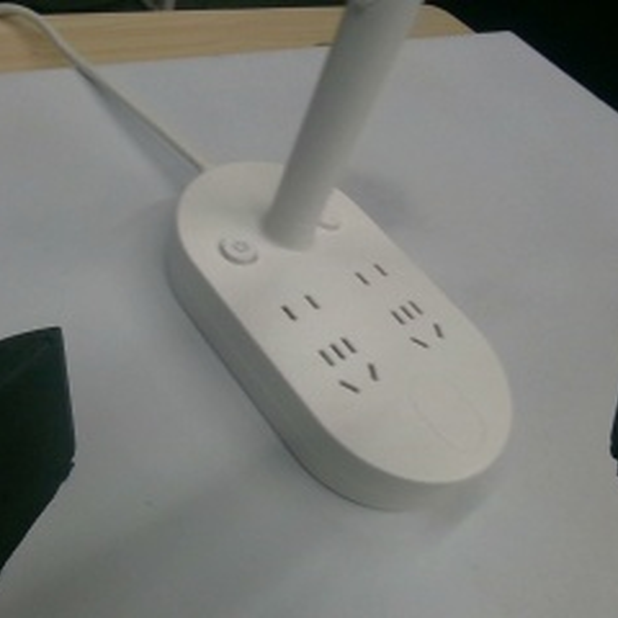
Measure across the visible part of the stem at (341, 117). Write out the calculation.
Physical size ≈ 2.0 cm
Opposite edges: (310, 103), (361, 127)
Size in the image = √((361 − 310)² + (127 − 103)²) = 56 px
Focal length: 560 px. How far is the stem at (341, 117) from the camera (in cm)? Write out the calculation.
Distance from the camera = focal length × physical size / size in the image = 560 × 2.0 / 56 = 20.0 cm
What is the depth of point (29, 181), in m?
0.27
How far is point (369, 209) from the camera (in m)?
0.34
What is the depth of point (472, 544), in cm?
22.3
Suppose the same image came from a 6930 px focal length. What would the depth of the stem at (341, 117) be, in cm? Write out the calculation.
Distance from the camera = focal length × physical size / size in the image = 6930 × 2.0 / 56 = 247.5 cm
